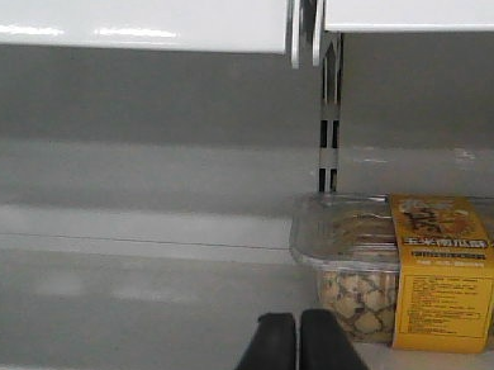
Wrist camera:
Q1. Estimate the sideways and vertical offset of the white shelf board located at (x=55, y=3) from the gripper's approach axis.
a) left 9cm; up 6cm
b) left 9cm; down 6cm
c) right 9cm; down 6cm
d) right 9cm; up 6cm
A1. a)

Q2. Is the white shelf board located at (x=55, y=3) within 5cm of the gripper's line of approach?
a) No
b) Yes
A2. a)

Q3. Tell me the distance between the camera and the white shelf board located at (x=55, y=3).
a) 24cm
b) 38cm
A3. a)

